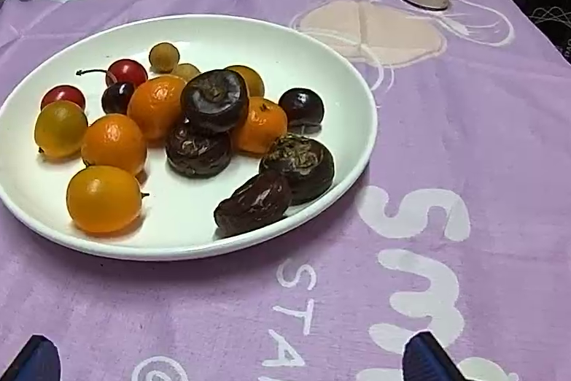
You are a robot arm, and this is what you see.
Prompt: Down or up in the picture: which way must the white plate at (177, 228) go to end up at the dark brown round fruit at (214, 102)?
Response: Up

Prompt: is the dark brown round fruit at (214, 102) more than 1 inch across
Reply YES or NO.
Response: YES

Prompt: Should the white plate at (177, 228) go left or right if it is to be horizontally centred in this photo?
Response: Right

